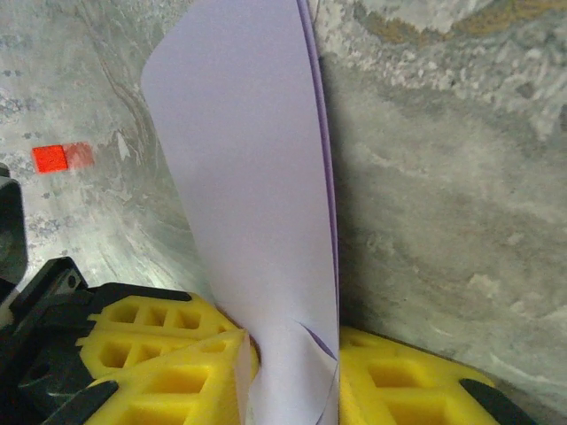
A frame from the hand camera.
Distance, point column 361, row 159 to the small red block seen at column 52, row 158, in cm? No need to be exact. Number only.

44

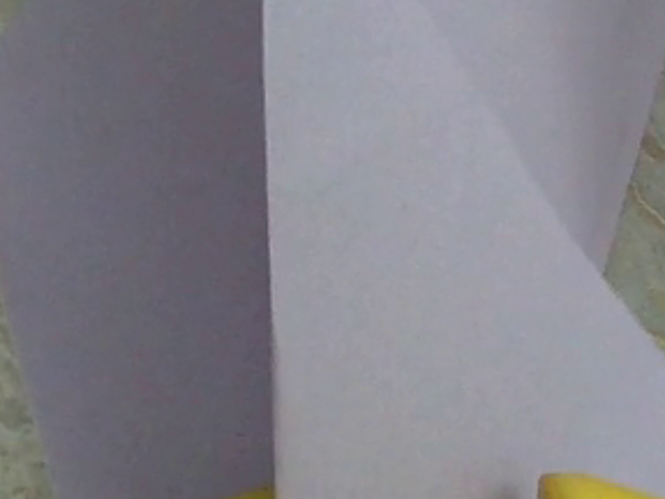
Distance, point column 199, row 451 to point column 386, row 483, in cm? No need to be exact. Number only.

4

